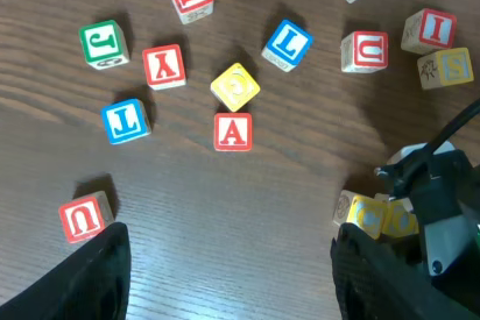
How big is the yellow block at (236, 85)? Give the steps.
Real size ≈ 3.1 cm
Endpoints: (220, 100), (249, 75)
Size in pixels = sqrt((249 - 220)^2 + (100 - 75)^2) = 38 px
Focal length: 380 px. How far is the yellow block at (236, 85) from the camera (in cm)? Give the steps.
Depth = focal length * real size / size in pixels = 380 * 3.1 / 38 = 31.0 cm
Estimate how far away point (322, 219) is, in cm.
33.7
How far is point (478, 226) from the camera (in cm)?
15.8
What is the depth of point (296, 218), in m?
0.335
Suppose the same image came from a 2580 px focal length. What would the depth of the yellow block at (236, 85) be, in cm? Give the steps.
Depth = focal length * real size / size in pixels = 2580 * 3.1 / 38 = 210.5 cm
